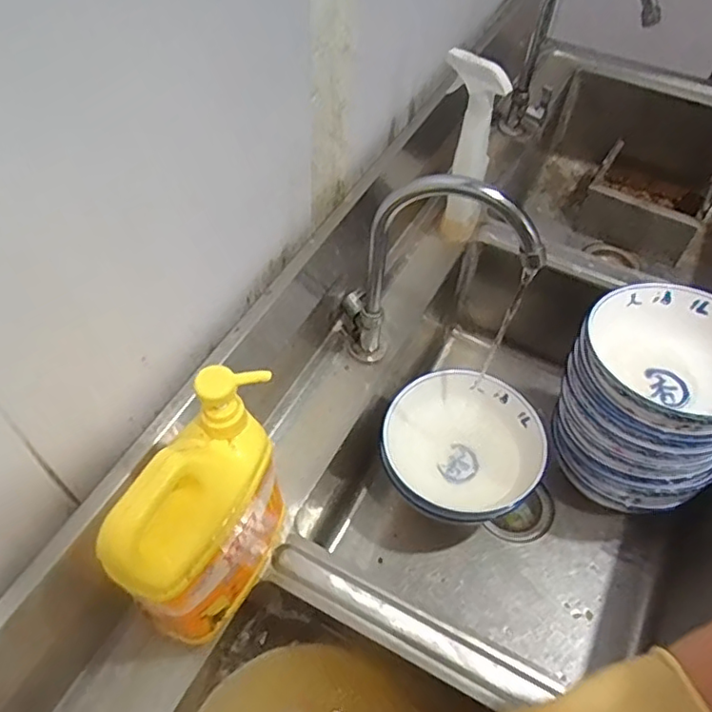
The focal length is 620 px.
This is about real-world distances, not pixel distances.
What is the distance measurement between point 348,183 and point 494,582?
54.7 centimetres

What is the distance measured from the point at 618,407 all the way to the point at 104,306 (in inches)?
21.09

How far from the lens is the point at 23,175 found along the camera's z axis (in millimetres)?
506

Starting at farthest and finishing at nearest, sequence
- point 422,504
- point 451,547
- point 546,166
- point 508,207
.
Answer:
1. point 546,166
2. point 451,547
3. point 422,504
4. point 508,207

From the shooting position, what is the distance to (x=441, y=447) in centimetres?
84.0

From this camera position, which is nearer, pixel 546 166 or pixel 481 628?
pixel 481 628

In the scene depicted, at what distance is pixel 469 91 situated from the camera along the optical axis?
0.740 m

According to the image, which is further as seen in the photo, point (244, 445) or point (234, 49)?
point (234, 49)

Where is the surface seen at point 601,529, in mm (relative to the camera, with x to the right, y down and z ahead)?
(336, 238, 844)

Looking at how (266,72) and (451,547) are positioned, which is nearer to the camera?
(266,72)

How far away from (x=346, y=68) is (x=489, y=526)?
603 mm

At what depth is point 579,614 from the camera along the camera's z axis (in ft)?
2.548

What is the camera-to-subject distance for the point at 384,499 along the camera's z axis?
86.5 cm

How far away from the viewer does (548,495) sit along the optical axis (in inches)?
34.11

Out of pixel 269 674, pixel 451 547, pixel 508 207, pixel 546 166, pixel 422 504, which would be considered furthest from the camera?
pixel 546 166

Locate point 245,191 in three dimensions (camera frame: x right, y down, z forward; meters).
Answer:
(-0.111, -0.164, 0.614)

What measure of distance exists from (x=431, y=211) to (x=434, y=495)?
391 millimetres

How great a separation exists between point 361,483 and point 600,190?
27.49 inches

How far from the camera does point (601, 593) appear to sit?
78.8cm

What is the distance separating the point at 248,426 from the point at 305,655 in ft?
0.953

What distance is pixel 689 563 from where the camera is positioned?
31.89 inches

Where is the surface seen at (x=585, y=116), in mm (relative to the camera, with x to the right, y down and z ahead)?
(460, -479, 1232)

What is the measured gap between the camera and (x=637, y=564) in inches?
31.93
